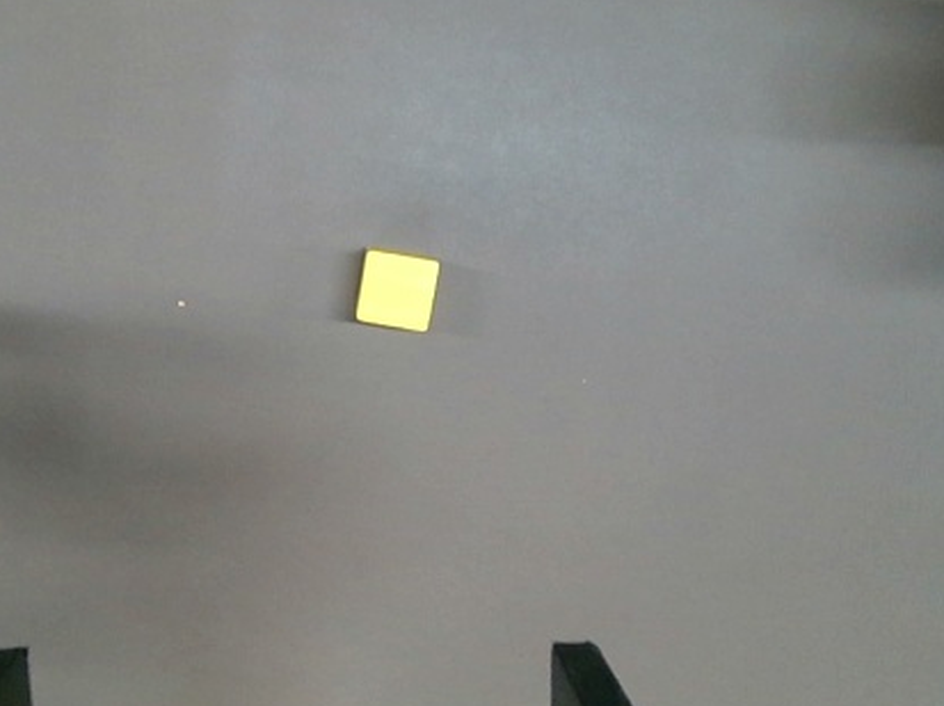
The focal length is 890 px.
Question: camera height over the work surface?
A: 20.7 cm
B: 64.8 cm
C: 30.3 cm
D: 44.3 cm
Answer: B: 64.8 cm

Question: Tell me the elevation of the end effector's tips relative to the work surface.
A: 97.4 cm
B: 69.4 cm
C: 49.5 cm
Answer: C: 49.5 cm

